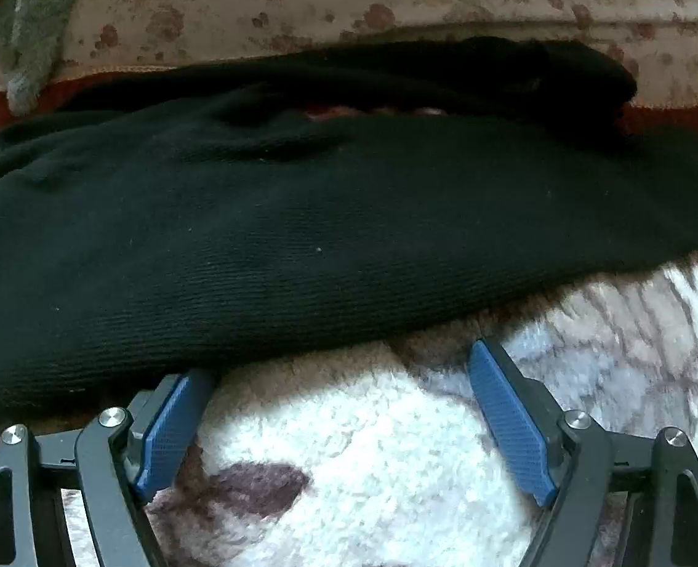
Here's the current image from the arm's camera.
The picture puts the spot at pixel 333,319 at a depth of 10.9 centimeters.
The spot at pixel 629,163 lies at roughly 18.1 centimeters from the camera.
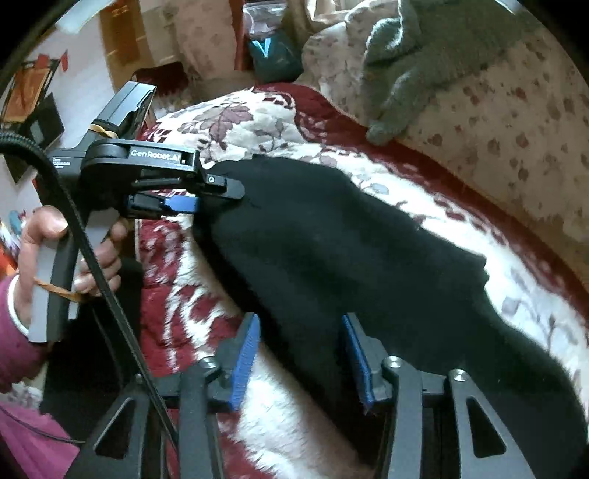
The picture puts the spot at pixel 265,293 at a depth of 13.6 centimeters.
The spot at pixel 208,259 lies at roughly 20.0 centimeters from the camera.
